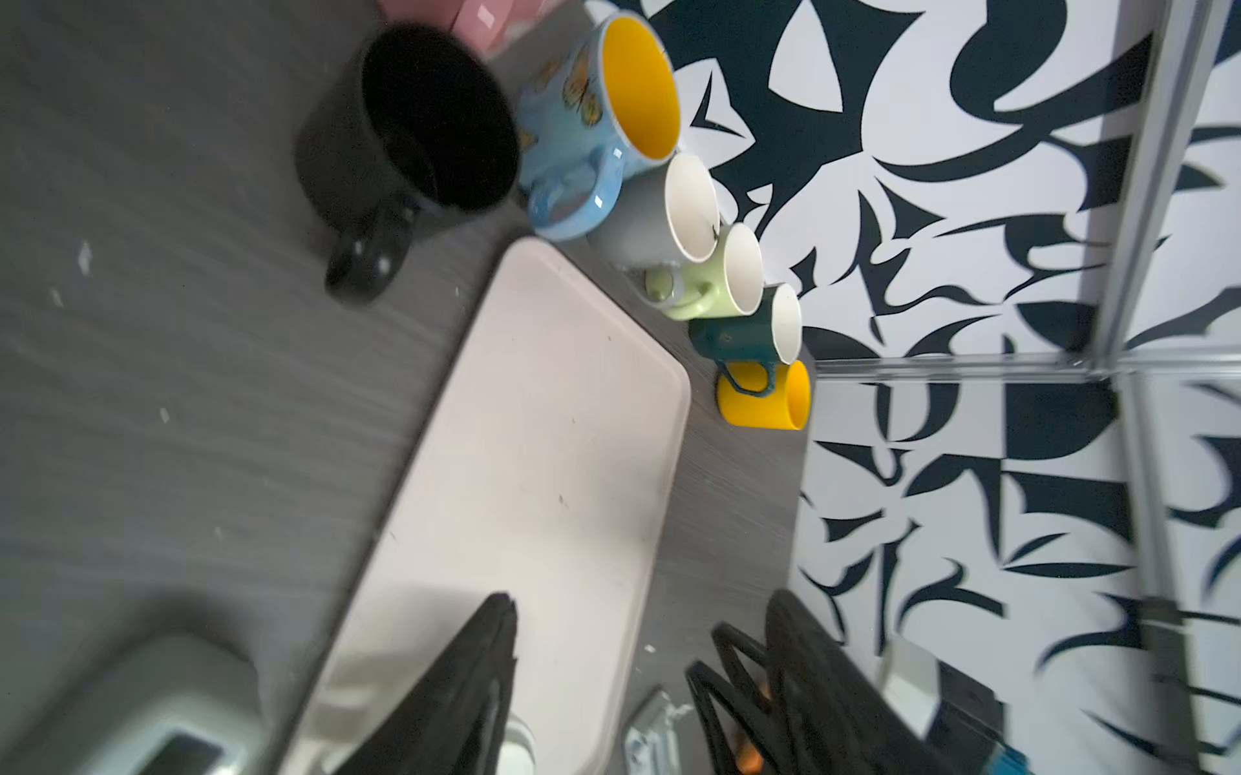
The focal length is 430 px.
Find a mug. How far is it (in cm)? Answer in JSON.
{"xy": [596, 106], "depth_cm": 26.1}
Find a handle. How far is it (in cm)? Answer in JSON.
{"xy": [558, 230], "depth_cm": 29.9}
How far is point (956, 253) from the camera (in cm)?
59.6
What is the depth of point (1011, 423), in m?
0.736
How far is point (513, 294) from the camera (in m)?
0.332
